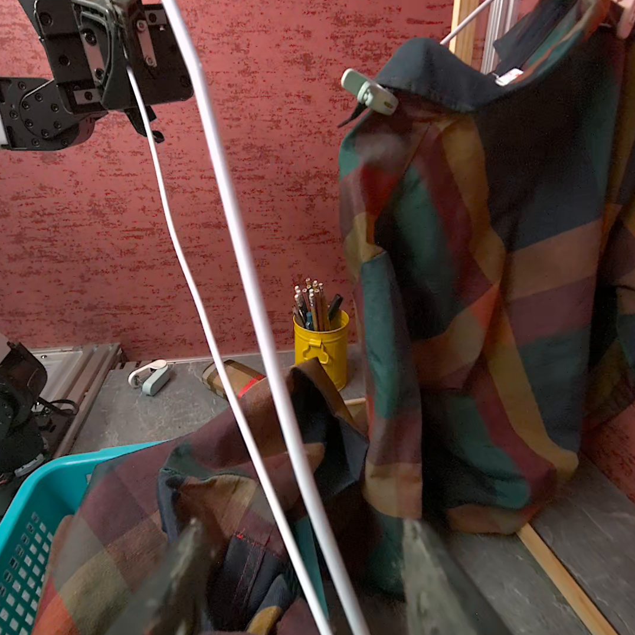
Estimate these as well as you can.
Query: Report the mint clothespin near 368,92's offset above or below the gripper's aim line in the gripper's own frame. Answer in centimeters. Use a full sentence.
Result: For the arm to point straight at the mint clothespin near 368,92, its up/down shift in the gripper's frame is 9.9 cm up.
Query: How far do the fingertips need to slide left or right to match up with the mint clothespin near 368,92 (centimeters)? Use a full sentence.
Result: Measured left/right from the fingertips, the mint clothespin near 368,92 sits 4.9 cm to the right.
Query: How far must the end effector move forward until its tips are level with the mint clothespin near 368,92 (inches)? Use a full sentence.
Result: The forward offset of the mint clothespin near 368,92 from the gripper's fingertips along the gripper's pointing direction is 11.1 in.
